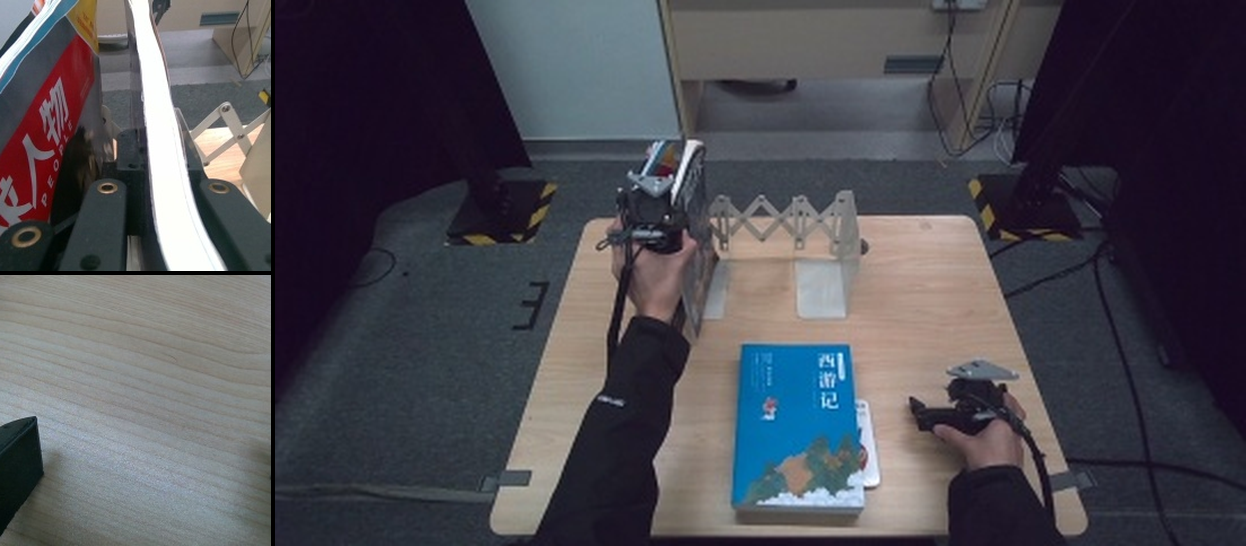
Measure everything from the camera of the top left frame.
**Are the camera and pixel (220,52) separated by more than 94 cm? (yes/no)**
Yes

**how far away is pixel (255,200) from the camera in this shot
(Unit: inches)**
13.0 in

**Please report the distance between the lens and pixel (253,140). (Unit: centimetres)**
33.1 cm

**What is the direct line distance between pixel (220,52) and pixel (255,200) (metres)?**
1.812 m

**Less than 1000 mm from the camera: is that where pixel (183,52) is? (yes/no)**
No

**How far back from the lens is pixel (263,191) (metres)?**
0.311 m

